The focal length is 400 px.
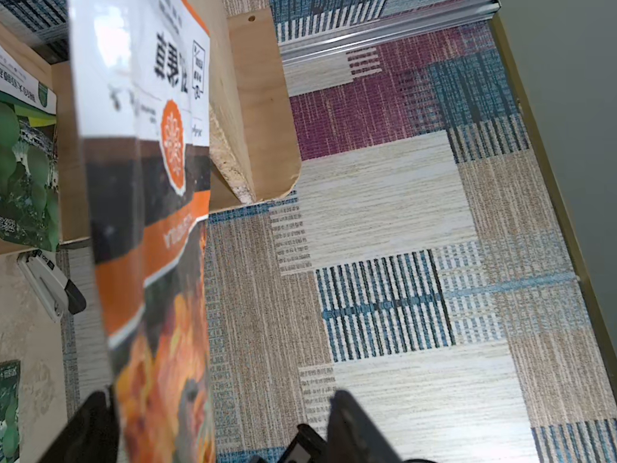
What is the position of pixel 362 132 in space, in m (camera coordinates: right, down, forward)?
(0.100, -0.187, 0.820)

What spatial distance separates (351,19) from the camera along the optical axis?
770 mm

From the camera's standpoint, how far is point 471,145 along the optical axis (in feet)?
2.692

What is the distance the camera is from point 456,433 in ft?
2.590

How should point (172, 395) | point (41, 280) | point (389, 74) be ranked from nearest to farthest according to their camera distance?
point (172, 395) < point (41, 280) < point (389, 74)

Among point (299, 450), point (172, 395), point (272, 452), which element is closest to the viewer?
point (172, 395)

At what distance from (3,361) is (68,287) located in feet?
0.501

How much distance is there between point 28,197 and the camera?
33.0cm

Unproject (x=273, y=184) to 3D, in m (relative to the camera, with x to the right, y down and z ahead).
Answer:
(-0.038, -0.045, 0.399)

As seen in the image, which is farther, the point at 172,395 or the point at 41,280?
the point at 41,280

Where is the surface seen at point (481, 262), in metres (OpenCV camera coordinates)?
(0.295, 0.044, 0.804)

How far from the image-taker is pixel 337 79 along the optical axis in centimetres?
83.0

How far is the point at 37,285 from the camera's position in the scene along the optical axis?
634 mm

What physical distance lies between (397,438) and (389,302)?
21.5 cm

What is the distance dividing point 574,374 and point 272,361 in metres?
0.496

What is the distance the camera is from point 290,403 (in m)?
0.781

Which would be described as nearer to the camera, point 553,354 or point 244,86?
point 244,86

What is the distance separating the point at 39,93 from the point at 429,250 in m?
0.680

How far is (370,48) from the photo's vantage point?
836mm

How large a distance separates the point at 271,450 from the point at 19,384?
17.60 inches

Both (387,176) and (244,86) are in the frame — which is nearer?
(244,86)

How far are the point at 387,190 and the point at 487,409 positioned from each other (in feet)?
1.248

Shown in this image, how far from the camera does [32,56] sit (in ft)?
1.220
